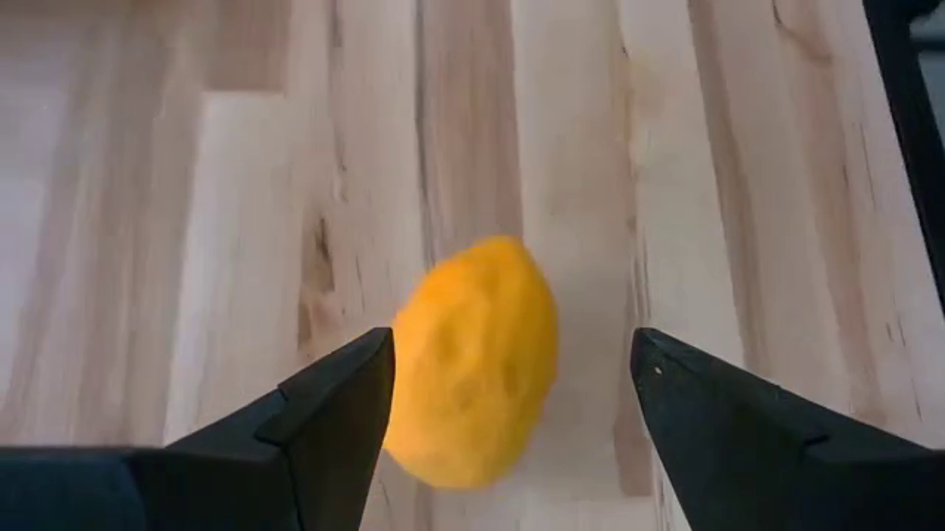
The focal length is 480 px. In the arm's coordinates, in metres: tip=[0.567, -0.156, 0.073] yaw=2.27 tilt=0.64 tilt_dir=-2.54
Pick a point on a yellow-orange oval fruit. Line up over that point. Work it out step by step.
Yellow-orange oval fruit: at (473, 362)
Where the gripper would land: (506, 363)
Error right in the image ~ -0.009 m
Error up in the image ~ 0.000 m
Image right, in the arm's axes = (cos(yaw), sin(yaw)) = (cos(2.27), sin(2.27)) = (-0.644, 0.765)
Image up, in the arm's axes = (-sin(yaw), cos(yaw)) = (-0.765, -0.644)
Move = error right * image right + error up * image up = -0.009 * (-0.644, 0.765) + 0.000 * (-0.765, -0.644) = (0.006, -0.007) m
Goal = tip + move = (0.567, -0.156) + (0.006, -0.007) = (0.573, -0.163) m
Length of the move = sqrt(0.006**2 + (-0.007)**2) = 0.009 m
Lined up before the move (within 0.02 m)? 0.009 < 0.02, so yes
